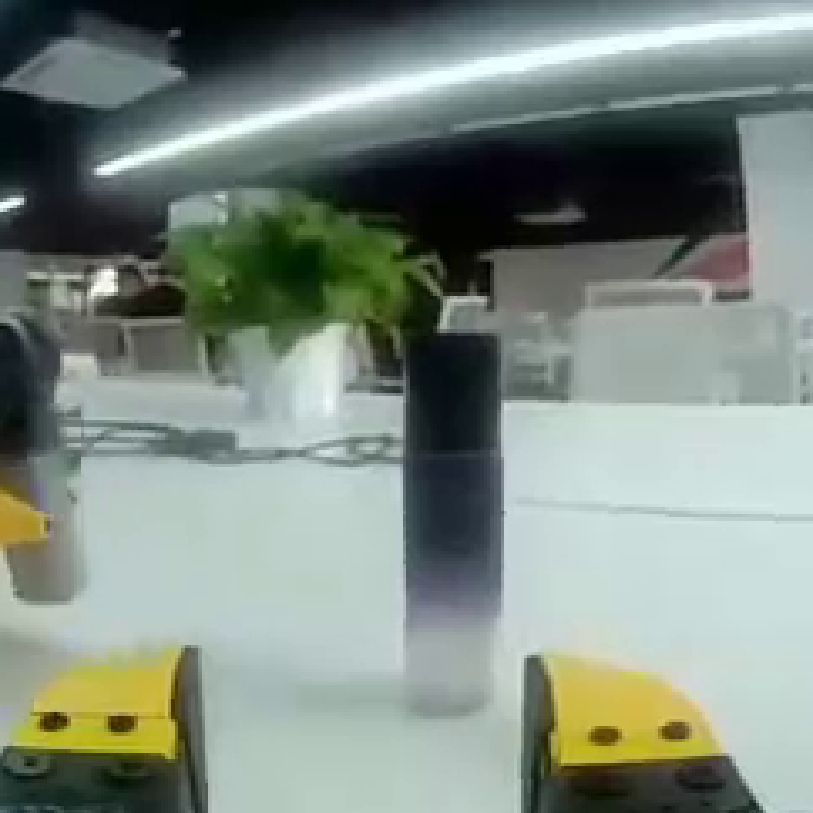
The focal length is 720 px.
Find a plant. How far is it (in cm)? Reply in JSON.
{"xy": [293, 263], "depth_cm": 93.4}
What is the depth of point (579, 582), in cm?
31.9
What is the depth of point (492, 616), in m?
0.202
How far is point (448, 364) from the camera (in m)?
0.206
